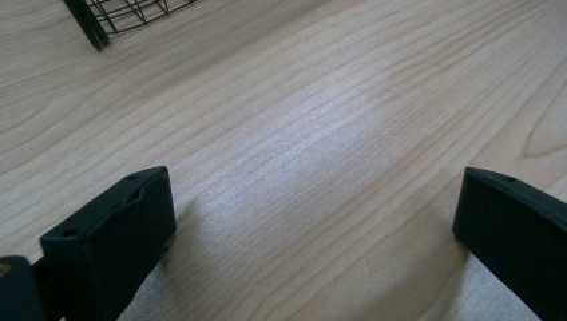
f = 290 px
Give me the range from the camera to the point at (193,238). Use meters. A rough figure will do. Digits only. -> 0.10
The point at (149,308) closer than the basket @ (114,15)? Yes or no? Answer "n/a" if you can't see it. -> Yes
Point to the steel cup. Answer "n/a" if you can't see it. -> n/a
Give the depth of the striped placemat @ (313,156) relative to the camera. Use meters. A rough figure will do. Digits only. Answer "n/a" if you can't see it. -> n/a
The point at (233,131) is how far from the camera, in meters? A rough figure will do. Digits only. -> 0.11
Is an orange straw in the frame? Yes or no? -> No
